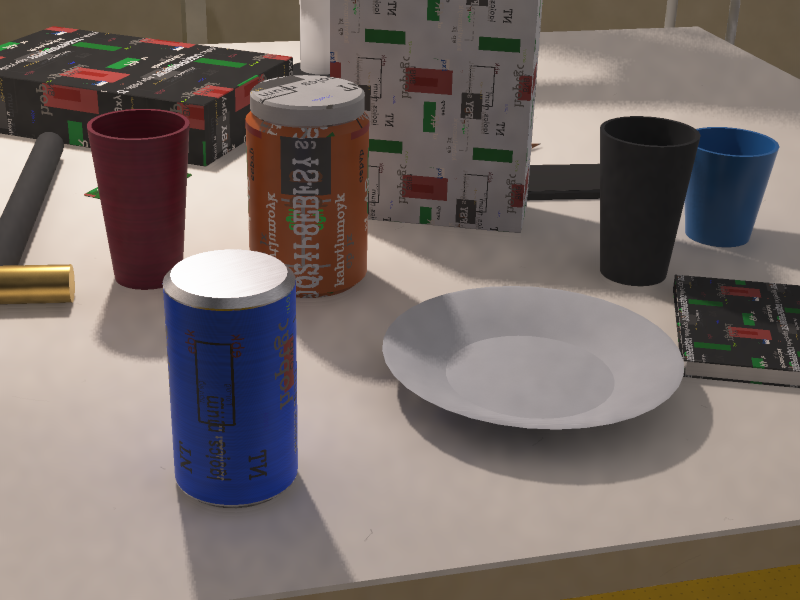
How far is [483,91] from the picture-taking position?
944mm

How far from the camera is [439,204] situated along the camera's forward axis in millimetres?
990

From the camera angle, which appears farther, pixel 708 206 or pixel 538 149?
pixel 538 149

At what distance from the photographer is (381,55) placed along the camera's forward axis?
946 mm

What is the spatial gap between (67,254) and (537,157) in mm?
453

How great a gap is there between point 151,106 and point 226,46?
411mm

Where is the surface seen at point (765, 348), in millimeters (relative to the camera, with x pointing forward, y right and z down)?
(795, 235, 31)

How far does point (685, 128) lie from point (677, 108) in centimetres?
43.4

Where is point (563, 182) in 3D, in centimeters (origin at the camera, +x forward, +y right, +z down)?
(107.3, 14.2, -10.2)

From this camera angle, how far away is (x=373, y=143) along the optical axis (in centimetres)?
97.7

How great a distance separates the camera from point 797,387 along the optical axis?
0.77 m

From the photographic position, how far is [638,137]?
35.93 inches

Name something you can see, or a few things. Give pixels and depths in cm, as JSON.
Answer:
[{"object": "plate", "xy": [533, 357], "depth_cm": 79.3}]

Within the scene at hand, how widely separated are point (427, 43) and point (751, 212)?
0.933 ft

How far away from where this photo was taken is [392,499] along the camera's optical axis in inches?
25.79

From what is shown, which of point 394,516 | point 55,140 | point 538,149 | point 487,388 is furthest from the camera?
point 538,149

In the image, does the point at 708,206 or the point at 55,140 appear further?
the point at 55,140

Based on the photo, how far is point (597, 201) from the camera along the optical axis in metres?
1.06
